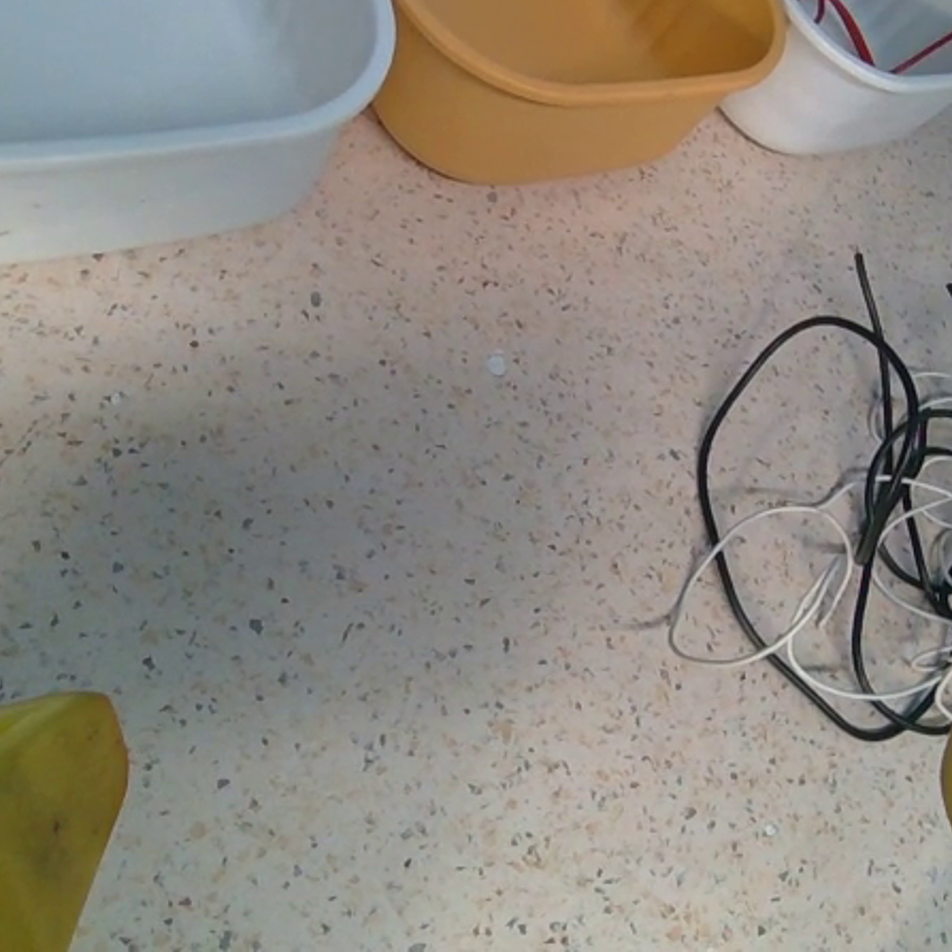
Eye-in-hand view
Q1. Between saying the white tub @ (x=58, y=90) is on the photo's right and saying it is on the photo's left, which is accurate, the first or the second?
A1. the second

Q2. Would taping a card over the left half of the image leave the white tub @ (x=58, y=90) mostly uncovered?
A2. no

